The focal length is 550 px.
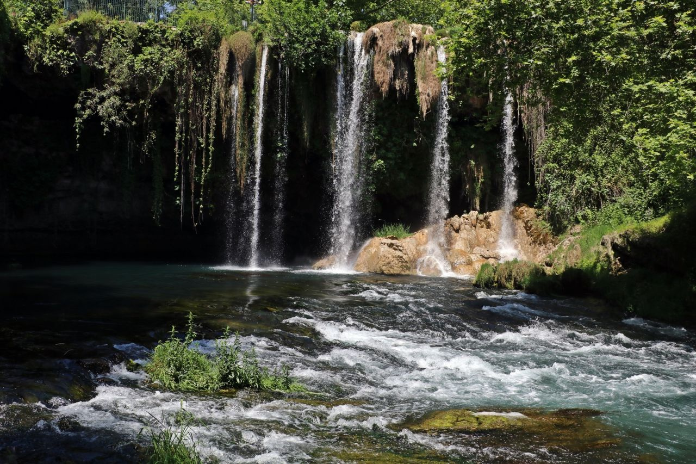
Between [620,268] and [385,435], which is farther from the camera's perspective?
[620,268]

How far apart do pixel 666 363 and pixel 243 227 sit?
50.6ft

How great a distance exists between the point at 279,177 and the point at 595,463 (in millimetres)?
16560

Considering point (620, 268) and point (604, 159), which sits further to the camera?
point (604, 159)

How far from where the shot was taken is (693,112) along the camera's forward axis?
321 inches

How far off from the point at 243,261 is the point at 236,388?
1473 centimetres

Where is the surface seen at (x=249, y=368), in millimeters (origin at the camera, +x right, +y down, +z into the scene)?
(-1013, 1408, 5723)

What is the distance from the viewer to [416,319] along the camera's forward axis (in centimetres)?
930

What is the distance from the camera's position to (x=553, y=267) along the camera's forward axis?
14.1 metres

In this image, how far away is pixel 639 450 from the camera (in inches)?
168

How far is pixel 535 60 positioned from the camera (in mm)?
10008

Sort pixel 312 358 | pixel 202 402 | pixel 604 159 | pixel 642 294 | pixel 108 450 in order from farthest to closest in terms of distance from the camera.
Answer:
pixel 604 159, pixel 642 294, pixel 312 358, pixel 202 402, pixel 108 450

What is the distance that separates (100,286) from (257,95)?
843 centimetres

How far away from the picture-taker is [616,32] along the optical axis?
371 inches

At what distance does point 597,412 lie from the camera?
16.9 ft

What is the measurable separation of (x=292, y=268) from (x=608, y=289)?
9.65m

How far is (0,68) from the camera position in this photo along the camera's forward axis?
15391 mm

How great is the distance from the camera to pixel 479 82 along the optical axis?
1174cm

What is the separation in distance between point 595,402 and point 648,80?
247 inches

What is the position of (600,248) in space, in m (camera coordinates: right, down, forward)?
(6.05, 0.40, 13.30)

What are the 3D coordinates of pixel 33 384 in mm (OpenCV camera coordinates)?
(-2928, 1420, 5172)

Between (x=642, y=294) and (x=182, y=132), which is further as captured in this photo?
(x=182, y=132)

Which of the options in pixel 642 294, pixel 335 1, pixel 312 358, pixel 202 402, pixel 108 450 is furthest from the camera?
pixel 335 1
